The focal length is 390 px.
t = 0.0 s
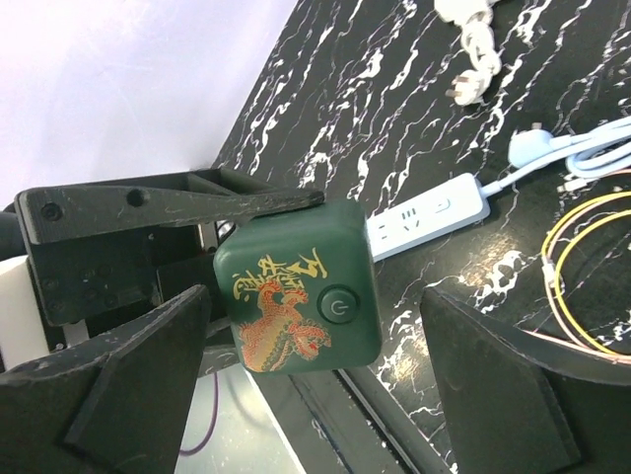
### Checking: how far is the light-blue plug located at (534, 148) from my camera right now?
33.6 centimetres

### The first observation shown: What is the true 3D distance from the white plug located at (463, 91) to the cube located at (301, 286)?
34.3 centimetres

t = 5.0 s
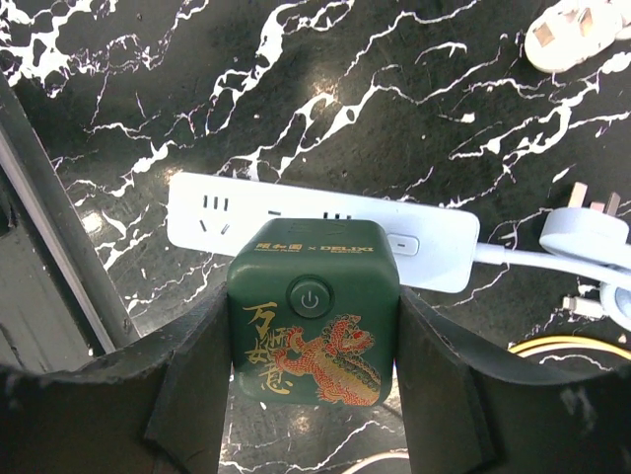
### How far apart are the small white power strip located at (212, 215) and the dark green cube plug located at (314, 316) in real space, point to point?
12.1 centimetres

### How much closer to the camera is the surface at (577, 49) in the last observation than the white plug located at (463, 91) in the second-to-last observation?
21.5 centimetres

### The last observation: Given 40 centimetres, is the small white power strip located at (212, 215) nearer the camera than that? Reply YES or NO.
YES

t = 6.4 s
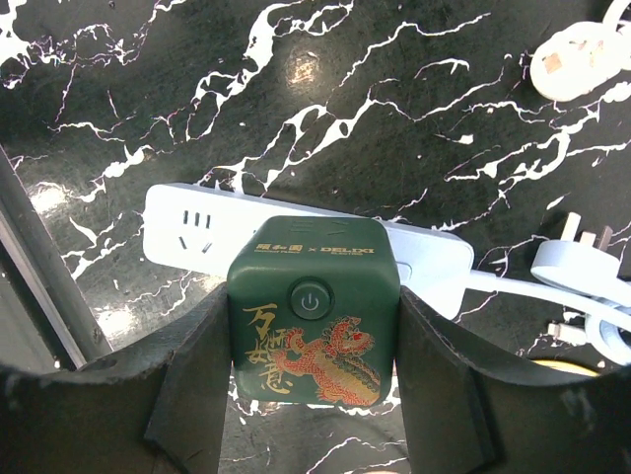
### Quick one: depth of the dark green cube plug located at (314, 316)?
12.4 centimetres

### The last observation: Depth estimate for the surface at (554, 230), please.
21.1 centimetres

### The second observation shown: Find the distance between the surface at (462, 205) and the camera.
22.3 centimetres

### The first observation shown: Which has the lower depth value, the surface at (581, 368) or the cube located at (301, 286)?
the surface at (581, 368)

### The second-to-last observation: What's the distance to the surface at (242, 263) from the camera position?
12.4 centimetres

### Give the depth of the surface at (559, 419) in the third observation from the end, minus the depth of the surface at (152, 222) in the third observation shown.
-14.4 centimetres

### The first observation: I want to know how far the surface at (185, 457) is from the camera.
65.6 centimetres

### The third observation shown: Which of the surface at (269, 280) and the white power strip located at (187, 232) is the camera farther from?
the white power strip located at (187, 232)

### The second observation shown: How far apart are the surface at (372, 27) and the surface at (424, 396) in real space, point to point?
19.9 centimetres

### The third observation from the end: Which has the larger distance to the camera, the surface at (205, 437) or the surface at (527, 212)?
the surface at (205, 437)

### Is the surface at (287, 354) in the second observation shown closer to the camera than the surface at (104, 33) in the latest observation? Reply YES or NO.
YES

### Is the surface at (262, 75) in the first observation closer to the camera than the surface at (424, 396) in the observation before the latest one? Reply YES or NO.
NO

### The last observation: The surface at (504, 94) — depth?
19.9 centimetres

